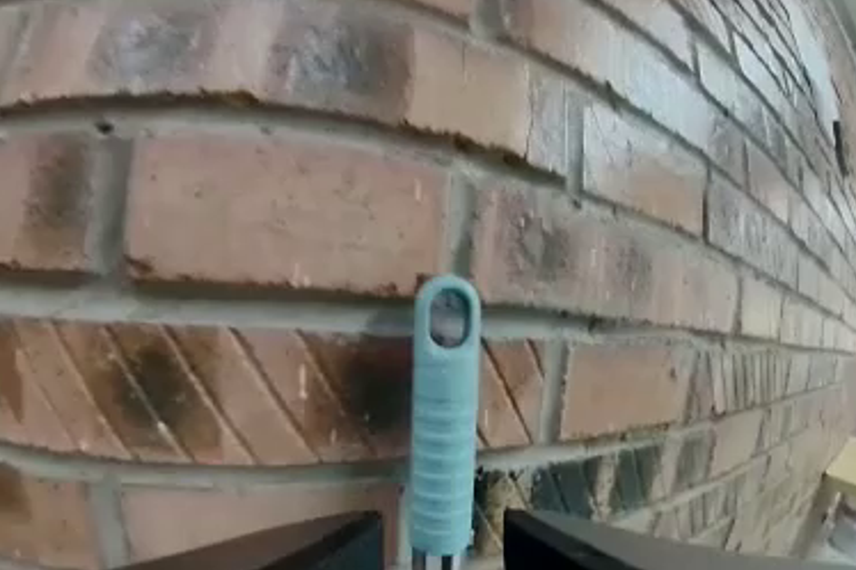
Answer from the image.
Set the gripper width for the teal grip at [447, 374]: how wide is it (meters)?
0.021 m

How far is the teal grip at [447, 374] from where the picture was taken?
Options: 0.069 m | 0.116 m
0.116 m

